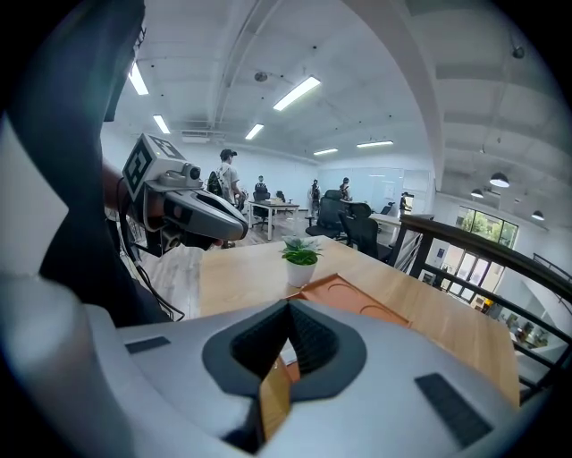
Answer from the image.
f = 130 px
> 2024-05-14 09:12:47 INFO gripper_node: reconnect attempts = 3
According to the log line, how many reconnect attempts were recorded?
3 attempts
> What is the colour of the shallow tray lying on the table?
The tray is orange-brown.
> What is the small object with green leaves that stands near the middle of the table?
It is a small potted plant.
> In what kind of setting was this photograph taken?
An open-plan office
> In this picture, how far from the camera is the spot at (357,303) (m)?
0.28 metres
